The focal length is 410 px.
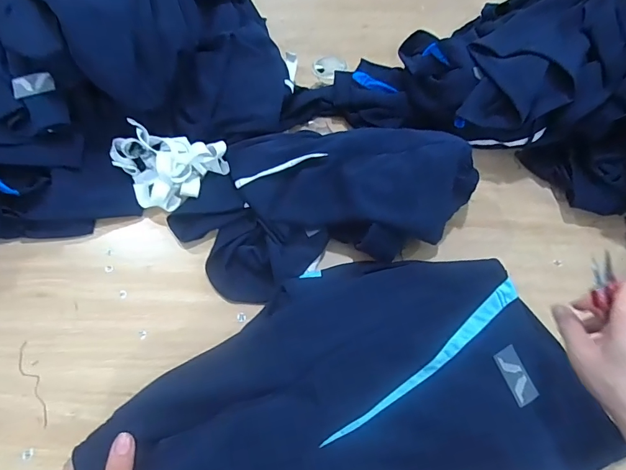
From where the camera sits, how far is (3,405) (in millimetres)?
436

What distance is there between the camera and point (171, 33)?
508 millimetres

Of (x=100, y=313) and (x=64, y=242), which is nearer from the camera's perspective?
(x=100, y=313)

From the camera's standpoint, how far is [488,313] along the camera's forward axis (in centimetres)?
45.6

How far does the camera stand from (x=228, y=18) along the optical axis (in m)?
0.681

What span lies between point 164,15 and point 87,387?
44.9 centimetres

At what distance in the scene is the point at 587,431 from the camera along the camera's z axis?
0.395 meters

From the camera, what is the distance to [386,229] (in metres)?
0.493

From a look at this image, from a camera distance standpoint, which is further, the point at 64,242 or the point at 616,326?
the point at 64,242

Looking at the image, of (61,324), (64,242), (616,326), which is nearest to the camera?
(616,326)

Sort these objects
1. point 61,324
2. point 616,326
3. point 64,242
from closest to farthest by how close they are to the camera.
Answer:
point 616,326, point 61,324, point 64,242

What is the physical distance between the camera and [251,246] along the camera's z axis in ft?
1.663

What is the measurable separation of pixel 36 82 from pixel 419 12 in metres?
0.670

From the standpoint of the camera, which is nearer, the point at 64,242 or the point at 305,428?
the point at 305,428

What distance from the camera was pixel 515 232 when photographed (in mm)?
534

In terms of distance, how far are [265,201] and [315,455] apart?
0.970 ft

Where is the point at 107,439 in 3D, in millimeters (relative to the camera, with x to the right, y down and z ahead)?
(-176, 175, 347)

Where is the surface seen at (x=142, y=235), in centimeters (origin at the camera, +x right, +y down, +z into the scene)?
(-23.0, 0.0, 54.7)

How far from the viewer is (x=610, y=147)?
1.641 ft

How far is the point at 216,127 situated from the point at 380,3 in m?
0.487

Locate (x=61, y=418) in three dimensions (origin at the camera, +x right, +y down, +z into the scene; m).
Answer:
(-0.267, 0.195, 0.431)

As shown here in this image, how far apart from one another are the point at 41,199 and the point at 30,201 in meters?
0.014

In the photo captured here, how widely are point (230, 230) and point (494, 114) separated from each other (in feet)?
1.242
